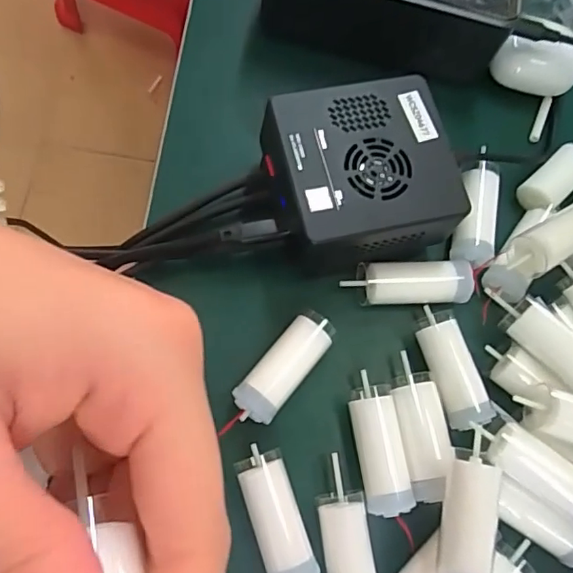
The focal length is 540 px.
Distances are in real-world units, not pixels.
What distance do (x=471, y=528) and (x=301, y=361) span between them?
9.3 centimetres

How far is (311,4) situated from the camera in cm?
27.6

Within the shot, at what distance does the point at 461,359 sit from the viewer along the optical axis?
0.245 metres

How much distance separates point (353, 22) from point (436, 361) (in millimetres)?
179

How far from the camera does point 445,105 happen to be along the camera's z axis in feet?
1.051

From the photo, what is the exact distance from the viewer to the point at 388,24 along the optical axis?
0.279 meters

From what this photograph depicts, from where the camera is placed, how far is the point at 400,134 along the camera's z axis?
0.792ft

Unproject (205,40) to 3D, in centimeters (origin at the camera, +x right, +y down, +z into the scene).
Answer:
(-4.6, -14.0, 30.7)

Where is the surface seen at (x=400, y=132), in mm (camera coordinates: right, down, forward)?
(51, -69, 242)

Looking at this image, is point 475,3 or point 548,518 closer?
point 548,518

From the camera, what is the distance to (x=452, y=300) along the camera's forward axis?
10.29 inches

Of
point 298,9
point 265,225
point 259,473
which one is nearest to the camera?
point 259,473

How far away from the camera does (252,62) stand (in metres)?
0.306

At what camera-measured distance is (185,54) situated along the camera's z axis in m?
0.303

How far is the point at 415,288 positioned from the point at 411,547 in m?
0.114

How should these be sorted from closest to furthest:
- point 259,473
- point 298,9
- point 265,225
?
point 259,473 < point 265,225 < point 298,9

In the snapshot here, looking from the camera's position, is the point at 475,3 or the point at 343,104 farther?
the point at 475,3

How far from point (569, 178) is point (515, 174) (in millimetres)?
31

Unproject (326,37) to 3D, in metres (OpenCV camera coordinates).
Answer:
(0.022, -0.136, 0.292)

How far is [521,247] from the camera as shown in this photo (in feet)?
0.816

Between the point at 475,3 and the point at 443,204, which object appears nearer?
the point at 443,204

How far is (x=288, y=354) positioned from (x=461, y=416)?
8.3 cm
